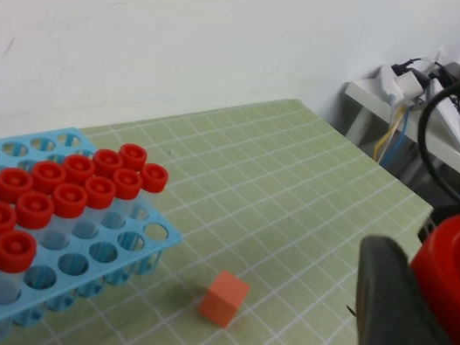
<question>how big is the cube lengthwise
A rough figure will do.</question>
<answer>Somewhere around 5 centimeters.</answer>
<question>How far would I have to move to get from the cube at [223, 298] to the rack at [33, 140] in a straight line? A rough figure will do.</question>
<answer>It's about 27 centimeters.</answer>
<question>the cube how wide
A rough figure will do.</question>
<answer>3 centimeters</answer>
